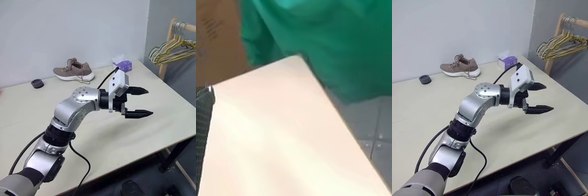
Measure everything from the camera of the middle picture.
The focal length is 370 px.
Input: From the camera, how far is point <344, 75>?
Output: Looking through the camera, point <344, 75> is about 0.542 meters away.
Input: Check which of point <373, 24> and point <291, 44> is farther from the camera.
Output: Between point <373, 24> and point <291, 44>, the object deeper in the scene is point <291, 44>.
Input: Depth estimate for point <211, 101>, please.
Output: By my estimate, point <211, 101> is 0.107 meters from the camera.
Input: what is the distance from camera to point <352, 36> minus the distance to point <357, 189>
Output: From the viewpoint, point <352, 36> is farther than point <357, 189> by approximately 0.154 meters.
